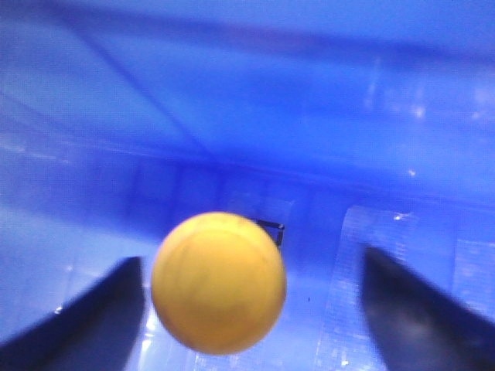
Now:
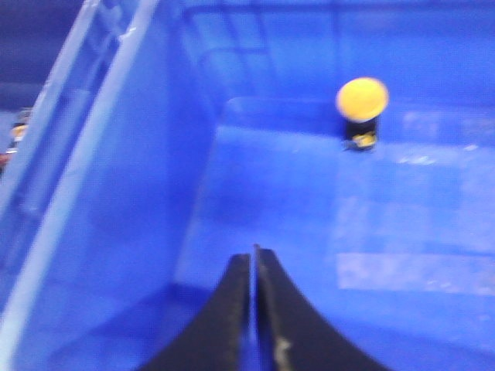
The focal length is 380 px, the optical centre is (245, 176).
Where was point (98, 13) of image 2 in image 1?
out of view
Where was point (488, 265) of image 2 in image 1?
out of view
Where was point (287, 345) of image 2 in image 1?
on the gripper
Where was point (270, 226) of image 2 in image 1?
out of view
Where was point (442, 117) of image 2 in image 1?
[418, 222]
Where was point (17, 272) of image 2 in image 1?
out of view
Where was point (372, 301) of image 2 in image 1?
out of view
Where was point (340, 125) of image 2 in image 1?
hidden
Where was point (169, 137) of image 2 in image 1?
out of view
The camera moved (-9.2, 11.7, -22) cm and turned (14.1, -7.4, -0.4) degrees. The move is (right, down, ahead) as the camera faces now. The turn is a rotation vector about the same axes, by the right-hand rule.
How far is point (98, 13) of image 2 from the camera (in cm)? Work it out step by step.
Same point in image 1: out of view, so can't triangulate
Depth by eye ≈ 32.0 cm
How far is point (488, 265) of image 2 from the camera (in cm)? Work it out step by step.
Same point in image 1: out of view, so can't triangulate
Depth by eye ≈ 31.4 cm
